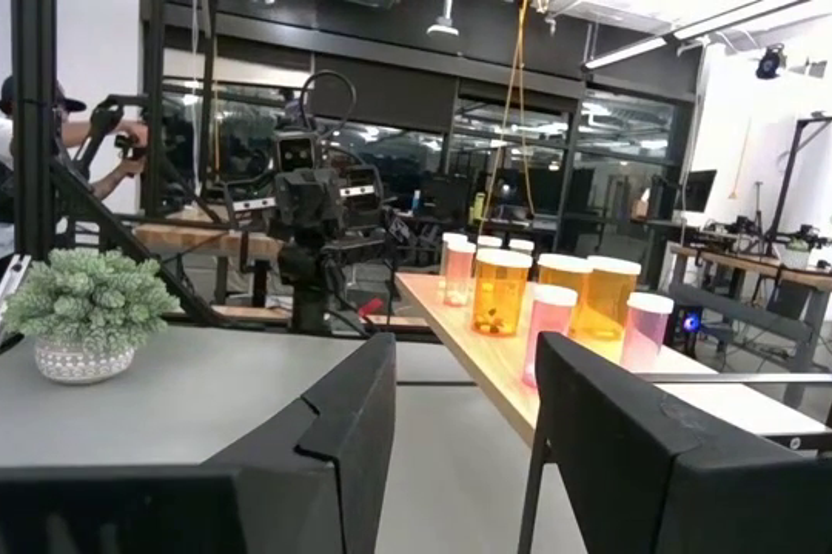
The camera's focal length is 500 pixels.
With respect to the gripper tips, the lateral displacement of the pink bottle at (650, 307) is 127 mm right.
The pink bottle at (650, 307) sits 312 mm from the camera.
